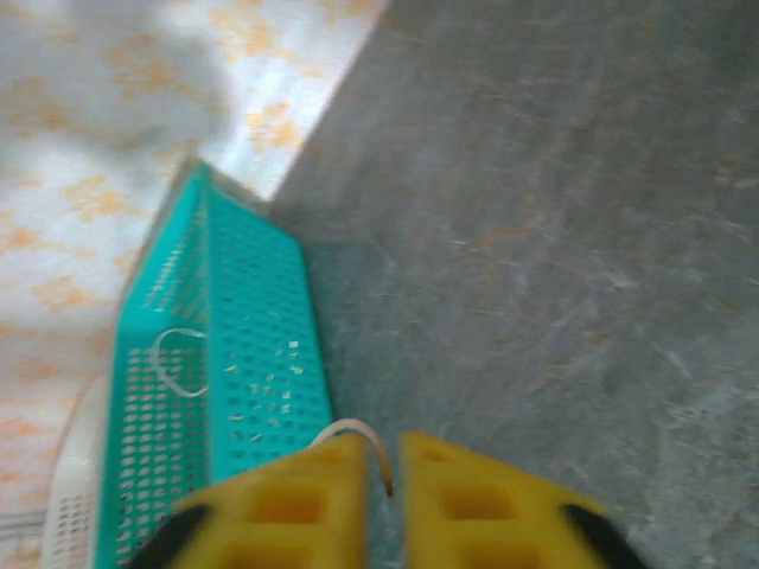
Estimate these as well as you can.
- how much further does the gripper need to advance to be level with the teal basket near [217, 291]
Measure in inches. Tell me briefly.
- 8.1 in ahead.
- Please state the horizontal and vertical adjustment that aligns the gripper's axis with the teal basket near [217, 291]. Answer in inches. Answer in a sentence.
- It's 4.4 in left and 2.7 in down in the gripper's frame.
